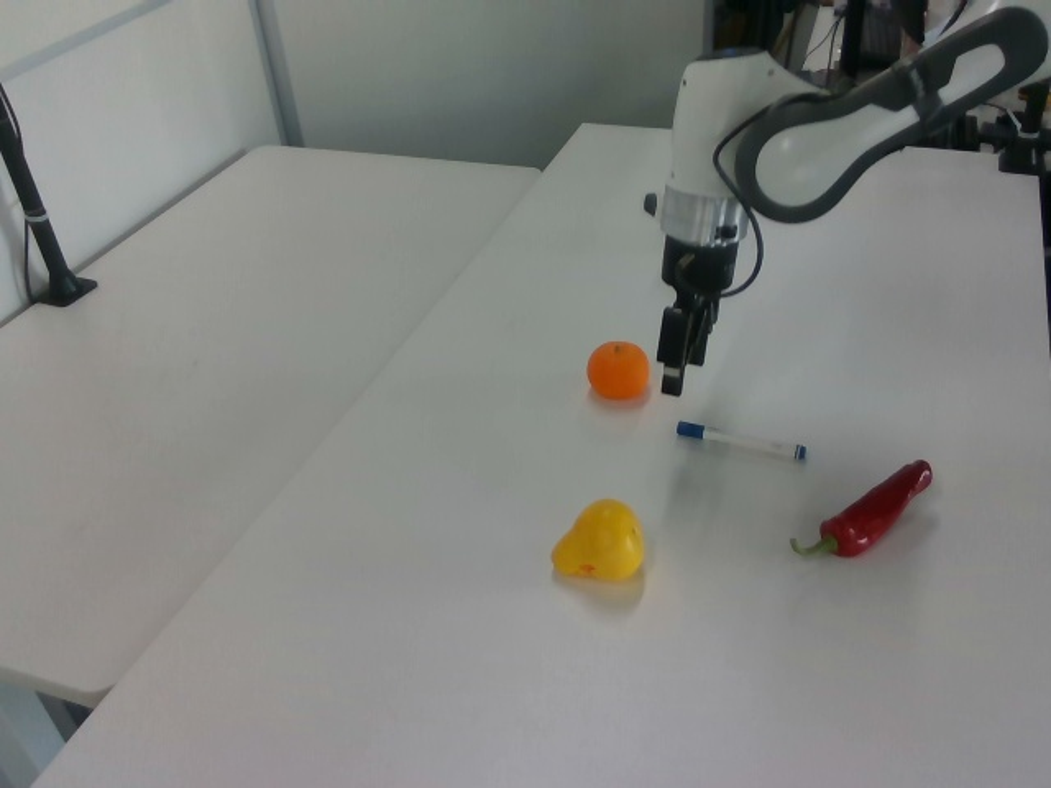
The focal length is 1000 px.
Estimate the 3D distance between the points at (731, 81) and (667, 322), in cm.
23.6
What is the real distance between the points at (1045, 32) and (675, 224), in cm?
35.0
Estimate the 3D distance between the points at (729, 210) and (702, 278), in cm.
7.3
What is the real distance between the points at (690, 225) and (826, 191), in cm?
16.2
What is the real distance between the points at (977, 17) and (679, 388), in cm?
43.4
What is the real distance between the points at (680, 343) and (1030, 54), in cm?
38.9
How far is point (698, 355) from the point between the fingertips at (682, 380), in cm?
4.6
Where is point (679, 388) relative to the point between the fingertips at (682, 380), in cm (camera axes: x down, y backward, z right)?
0.9, 4.9, -1.1
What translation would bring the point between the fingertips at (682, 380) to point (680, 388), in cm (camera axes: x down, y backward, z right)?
0.9, 5.0, -1.0
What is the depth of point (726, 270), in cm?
100.8
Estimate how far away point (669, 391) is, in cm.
104.5
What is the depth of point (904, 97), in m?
0.81
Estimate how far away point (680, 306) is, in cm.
102.3
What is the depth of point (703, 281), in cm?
100.6
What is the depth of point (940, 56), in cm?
79.7
